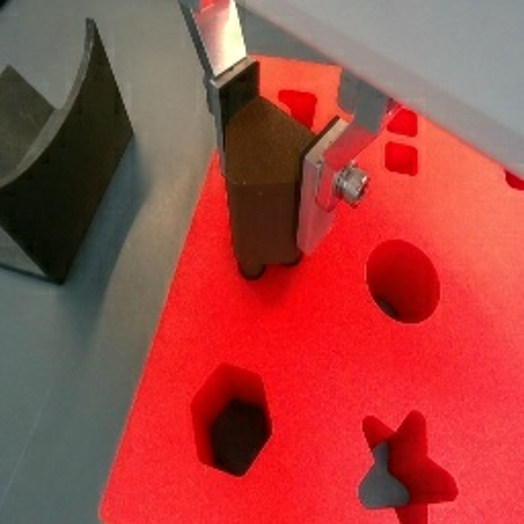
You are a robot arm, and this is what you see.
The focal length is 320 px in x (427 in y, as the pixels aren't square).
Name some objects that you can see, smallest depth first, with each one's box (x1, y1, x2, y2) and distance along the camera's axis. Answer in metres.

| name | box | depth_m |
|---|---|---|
| red shape sorter board | [100, 59, 524, 524] | 0.180 |
| black curved plastic part | [0, 20, 133, 282] | 0.203 |

